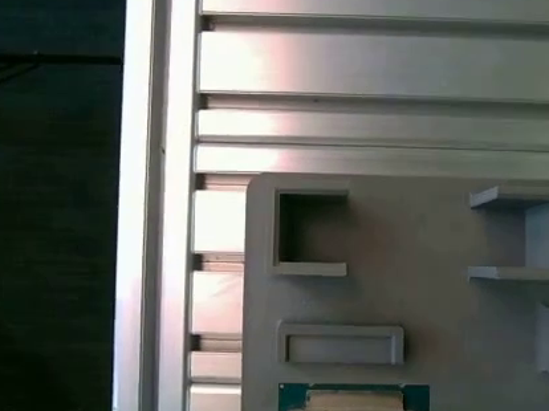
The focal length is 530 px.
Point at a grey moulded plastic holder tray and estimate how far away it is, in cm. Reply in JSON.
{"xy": [544, 237], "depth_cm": 23.3}
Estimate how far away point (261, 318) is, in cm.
25.2
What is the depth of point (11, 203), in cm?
110.5
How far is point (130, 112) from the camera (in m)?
0.260
